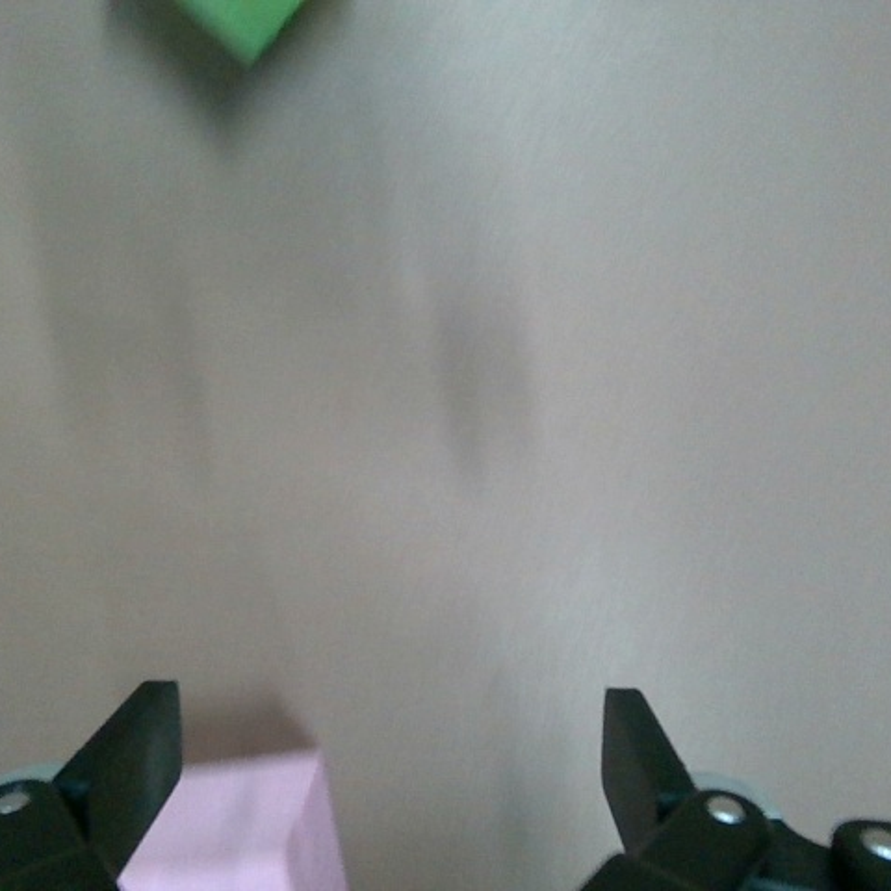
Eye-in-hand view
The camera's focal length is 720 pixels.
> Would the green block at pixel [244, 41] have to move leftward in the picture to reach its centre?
No.
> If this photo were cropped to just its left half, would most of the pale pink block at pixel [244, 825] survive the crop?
Yes.
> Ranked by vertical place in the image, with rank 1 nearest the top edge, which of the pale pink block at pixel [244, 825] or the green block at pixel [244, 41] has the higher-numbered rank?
The pale pink block.
